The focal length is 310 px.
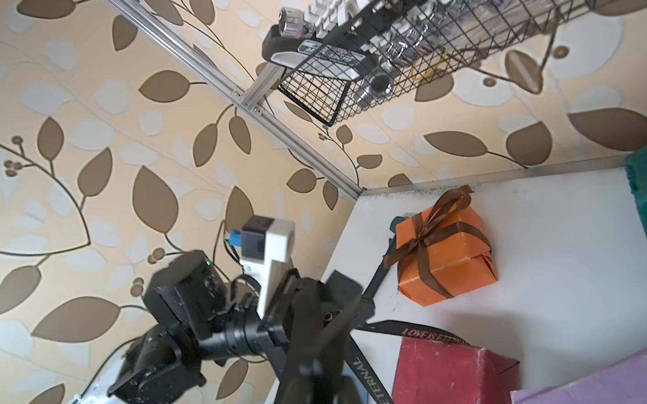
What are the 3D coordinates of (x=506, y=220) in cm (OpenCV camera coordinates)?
(30.5, 3.0, 52.1)

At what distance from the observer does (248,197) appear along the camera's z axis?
0.876 m

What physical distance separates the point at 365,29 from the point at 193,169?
668 millimetres

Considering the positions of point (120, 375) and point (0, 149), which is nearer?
point (120, 375)

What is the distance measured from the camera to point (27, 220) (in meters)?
0.650

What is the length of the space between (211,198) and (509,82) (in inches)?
27.49

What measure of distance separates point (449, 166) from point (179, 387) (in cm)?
58.4

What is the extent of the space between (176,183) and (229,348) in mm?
574

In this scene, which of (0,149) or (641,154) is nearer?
(641,154)

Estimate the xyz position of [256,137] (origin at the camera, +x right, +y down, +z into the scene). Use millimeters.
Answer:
(-193, -170, 890)

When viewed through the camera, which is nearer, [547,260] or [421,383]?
[421,383]

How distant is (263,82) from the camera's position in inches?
26.72

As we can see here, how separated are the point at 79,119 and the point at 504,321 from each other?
36.37 inches

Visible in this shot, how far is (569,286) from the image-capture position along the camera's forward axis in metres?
0.397

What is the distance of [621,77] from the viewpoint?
37.2 centimetres

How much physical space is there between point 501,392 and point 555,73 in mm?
369

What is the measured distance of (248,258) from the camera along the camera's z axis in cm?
29.6

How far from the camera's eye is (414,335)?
0.451m

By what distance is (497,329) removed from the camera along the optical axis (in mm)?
439

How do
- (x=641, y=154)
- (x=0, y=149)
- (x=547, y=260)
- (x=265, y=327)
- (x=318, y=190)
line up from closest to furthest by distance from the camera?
(x=265, y=327) < (x=641, y=154) < (x=547, y=260) < (x=0, y=149) < (x=318, y=190)

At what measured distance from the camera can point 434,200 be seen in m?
0.683

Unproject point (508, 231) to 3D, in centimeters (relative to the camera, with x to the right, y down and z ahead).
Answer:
(30.1, 4.7, 50.7)

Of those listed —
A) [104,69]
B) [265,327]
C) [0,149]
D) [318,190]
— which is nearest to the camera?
[265,327]
